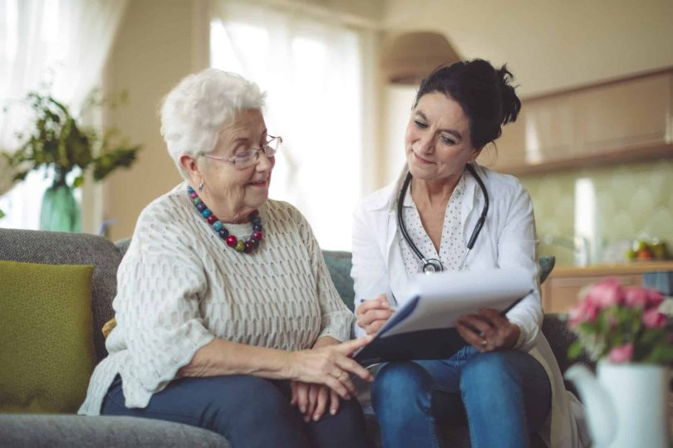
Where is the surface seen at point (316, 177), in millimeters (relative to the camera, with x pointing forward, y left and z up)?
(6074, 150, 360)

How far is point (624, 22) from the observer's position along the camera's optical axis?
509 cm

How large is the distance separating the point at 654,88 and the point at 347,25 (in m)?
2.65

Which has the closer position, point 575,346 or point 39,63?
point 575,346

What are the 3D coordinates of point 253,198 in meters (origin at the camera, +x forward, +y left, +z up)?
(1.86, 0.19, 0.06)

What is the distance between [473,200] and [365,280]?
1.15 ft

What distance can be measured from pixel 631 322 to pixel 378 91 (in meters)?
5.68

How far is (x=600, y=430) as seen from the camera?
1103mm

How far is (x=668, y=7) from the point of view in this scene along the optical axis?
4.90 metres

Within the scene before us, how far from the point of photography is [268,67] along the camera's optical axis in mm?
5797

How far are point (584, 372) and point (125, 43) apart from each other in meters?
4.41

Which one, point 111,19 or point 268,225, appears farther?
point 111,19

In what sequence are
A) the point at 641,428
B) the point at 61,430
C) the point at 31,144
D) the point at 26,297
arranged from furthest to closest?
the point at 31,144 > the point at 26,297 > the point at 61,430 > the point at 641,428

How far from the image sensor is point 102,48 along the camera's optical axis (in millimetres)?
4695

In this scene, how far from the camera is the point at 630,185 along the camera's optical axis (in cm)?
507

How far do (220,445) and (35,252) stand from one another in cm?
85

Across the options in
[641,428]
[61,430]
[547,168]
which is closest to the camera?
[641,428]

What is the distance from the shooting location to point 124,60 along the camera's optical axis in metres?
4.95

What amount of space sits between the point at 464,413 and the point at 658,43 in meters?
3.85

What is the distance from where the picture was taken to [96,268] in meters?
2.18

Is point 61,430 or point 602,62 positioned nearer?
point 61,430

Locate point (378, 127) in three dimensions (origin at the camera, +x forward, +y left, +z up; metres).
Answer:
(6.68, -0.35, 0.81)

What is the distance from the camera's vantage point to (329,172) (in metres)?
6.19
